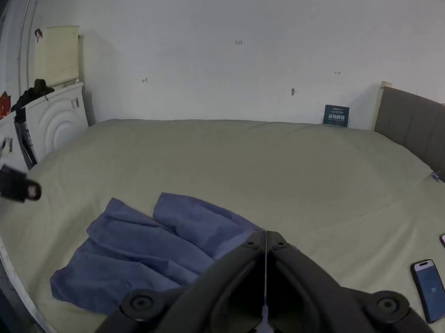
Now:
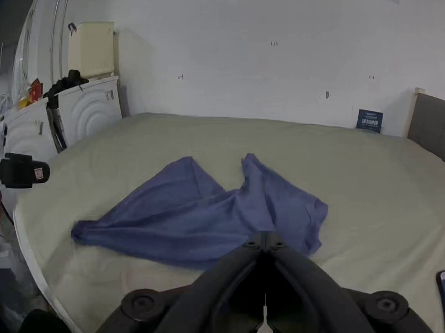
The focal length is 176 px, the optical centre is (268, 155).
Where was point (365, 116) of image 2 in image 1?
[331, 111]
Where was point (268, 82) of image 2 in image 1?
[232, 82]
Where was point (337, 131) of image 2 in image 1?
[303, 128]
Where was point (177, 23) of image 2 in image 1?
[141, 24]
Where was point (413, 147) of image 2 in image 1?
[380, 140]
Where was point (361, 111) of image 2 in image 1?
[327, 106]
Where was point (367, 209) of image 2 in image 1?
[335, 207]
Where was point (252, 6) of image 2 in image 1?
[217, 5]
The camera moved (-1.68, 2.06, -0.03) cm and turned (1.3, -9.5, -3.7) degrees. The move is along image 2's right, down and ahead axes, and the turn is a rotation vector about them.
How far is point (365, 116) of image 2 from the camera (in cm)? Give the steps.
In image 1: (331, 111)
Lens distortion: too large to triangulate
Depth by eye ≈ 100.8 cm
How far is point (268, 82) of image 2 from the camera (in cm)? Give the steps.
In image 1: (232, 82)
Lens distortion: too large to triangulate
Depth by eye ≈ 101.2 cm
